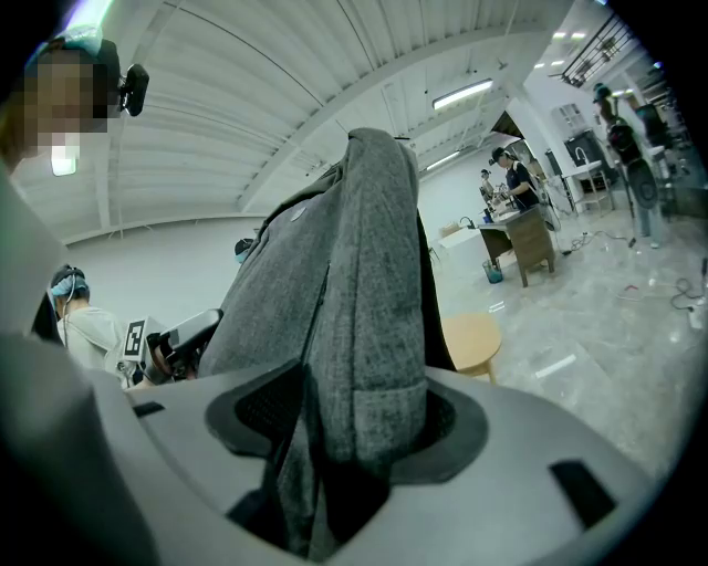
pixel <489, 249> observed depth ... 1.80 metres.
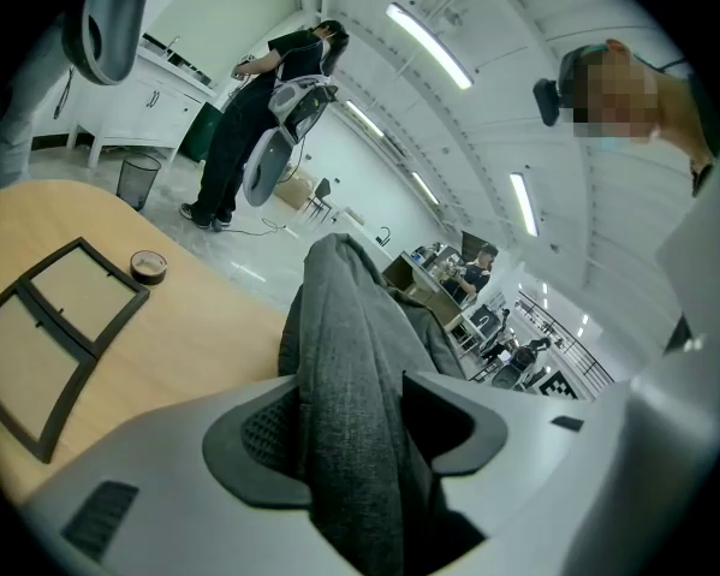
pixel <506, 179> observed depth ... 2.13 metres.
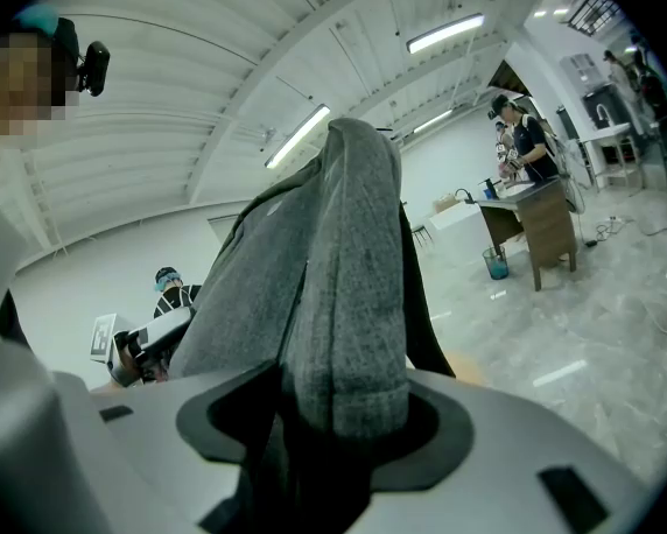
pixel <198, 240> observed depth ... 2.05 metres.
